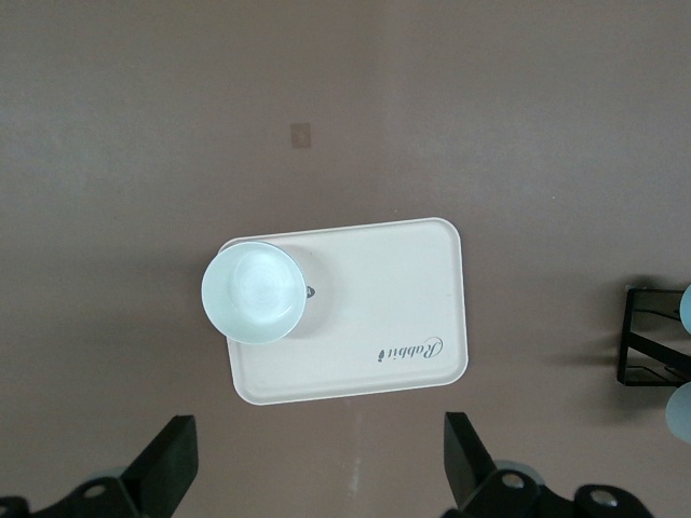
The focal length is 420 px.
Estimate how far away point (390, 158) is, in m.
0.513
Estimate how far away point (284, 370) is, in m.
0.545
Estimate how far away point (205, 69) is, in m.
0.494
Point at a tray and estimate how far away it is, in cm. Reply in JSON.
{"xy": [356, 312], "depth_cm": 53.7}
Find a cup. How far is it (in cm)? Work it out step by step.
Pixel: (251, 290)
Endpoints: (201, 292), (306, 292)
Apparent size = 306 − 201 = 105 px
Actual size ≈ 11.8 cm
Depth = focal length × actual size / apparent size = 420 × 11.8 / 105 = 47.2 cm
